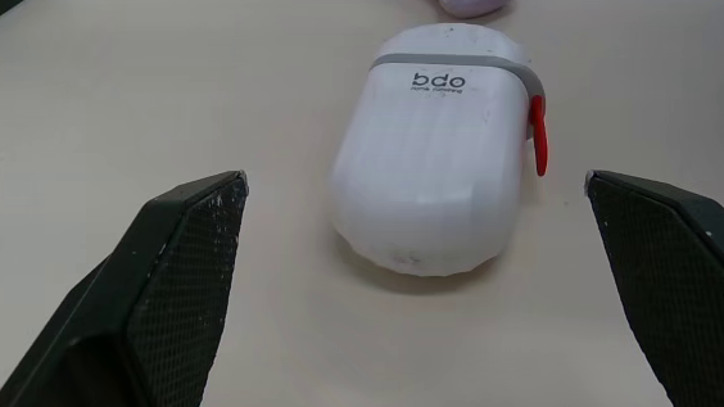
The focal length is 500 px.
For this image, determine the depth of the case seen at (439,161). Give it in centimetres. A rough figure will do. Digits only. 15
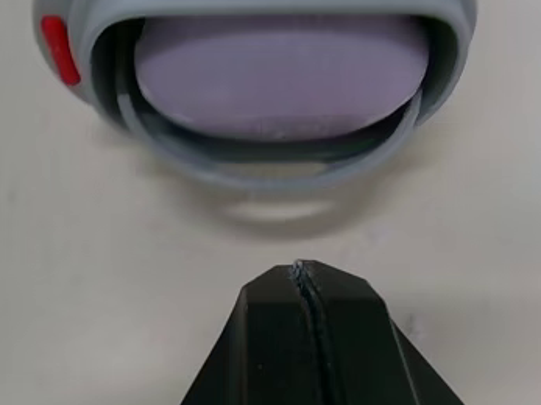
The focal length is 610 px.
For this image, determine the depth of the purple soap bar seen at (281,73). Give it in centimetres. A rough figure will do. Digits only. 8
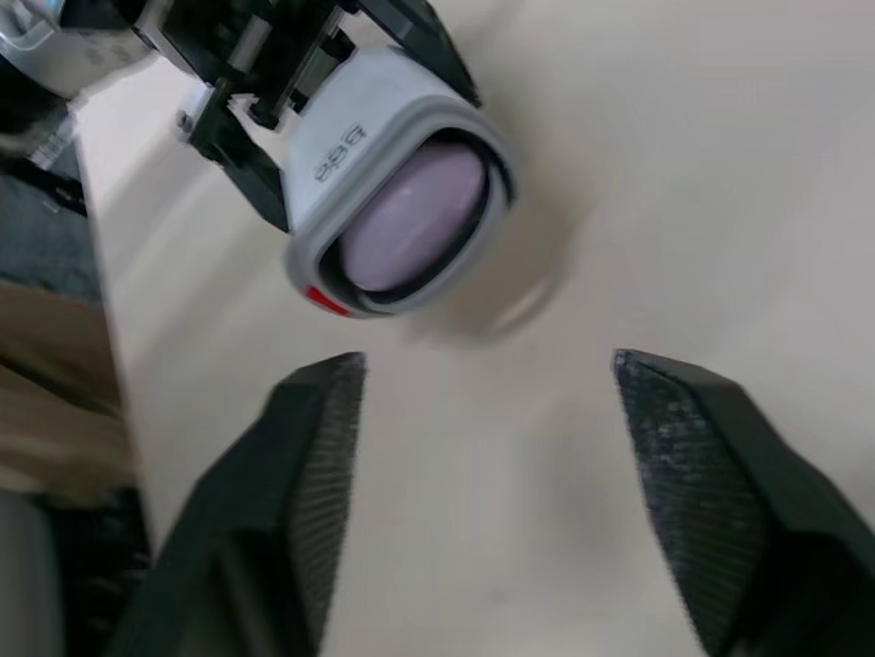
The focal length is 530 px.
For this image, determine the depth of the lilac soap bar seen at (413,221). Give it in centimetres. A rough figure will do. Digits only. 13
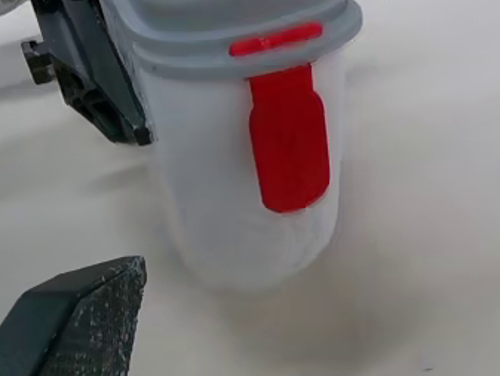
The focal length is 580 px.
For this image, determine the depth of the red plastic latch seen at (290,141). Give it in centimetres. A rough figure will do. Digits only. 11
